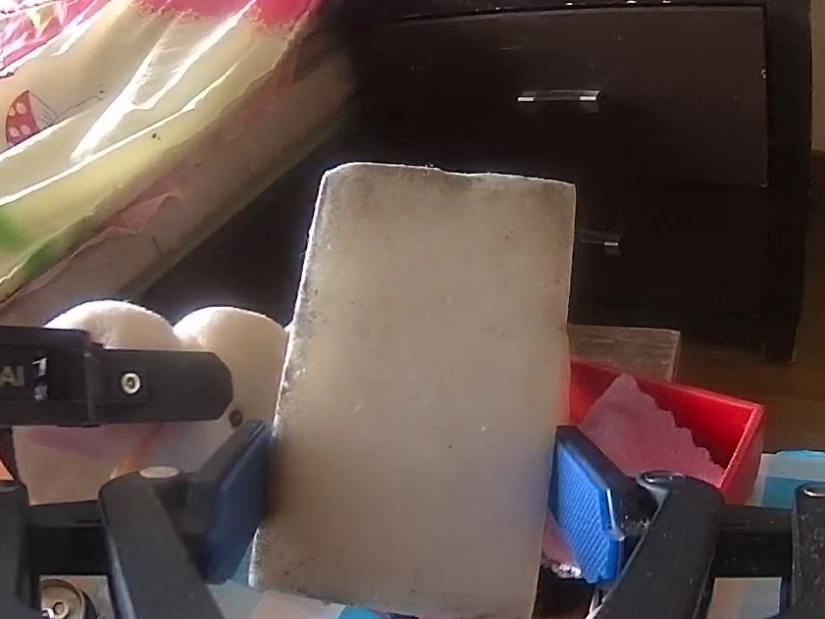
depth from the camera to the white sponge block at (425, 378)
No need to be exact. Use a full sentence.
From the viewpoint of this photo, the white sponge block at (425, 378) is 12 centimetres away.
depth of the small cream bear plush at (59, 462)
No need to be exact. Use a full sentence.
From the viewpoint of this photo, the small cream bear plush at (59, 462) is 18 centimetres away.
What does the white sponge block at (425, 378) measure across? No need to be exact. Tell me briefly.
The white sponge block at (425, 378) measures 5 centimetres across.
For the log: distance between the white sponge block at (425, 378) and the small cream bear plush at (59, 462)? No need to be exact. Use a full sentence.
Measured point to point, the white sponge block at (425, 378) and the small cream bear plush at (59, 462) are 12 centimetres apart.
